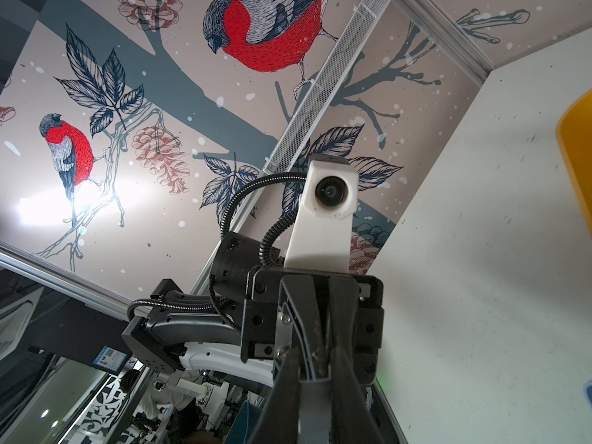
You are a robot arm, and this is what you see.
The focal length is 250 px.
### Need depth of pixel (73, 128) from the camera. Roughly is fine.
Close to 62 cm.

### Need depth of pixel (217, 103) from the camera. Roughly is fine.
Close to 63 cm.

### Need depth of pixel (254, 419) from the camera. Roughly is fine.
Close to 71 cm.

### Need depth of pixel (463, 83) from the camera. Roughly is fine.
Close to 66 cm.

### Need depth of pixel (479, 236) from the camera. Roughly is fine.
Close to 40 cm.

